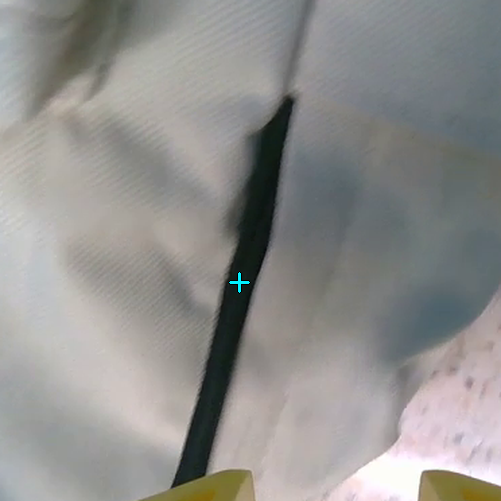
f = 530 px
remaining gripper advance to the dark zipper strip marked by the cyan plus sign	4.6 centimetres
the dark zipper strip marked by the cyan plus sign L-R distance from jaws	Left 2.3 centimetres
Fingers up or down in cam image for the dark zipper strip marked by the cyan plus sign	Up
